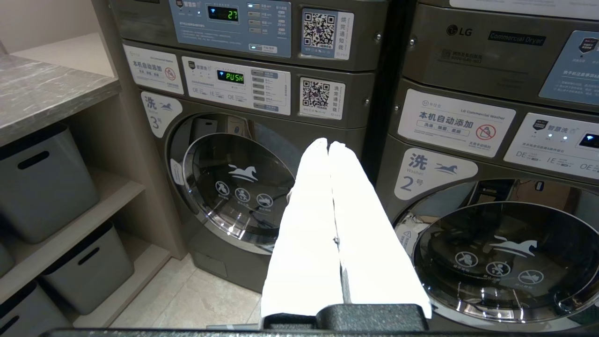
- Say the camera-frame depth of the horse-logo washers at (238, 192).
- It's about 98.6 cm away.
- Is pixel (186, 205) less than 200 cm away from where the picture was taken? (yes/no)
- yes
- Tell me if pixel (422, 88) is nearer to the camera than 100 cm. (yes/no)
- yes
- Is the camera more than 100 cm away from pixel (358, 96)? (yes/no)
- no
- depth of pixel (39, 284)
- 104.7 cm.
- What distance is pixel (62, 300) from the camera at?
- Roughly 112.3 cm.
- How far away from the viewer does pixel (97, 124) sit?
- Pixel (97, 124) sits about 104.1 cm away.
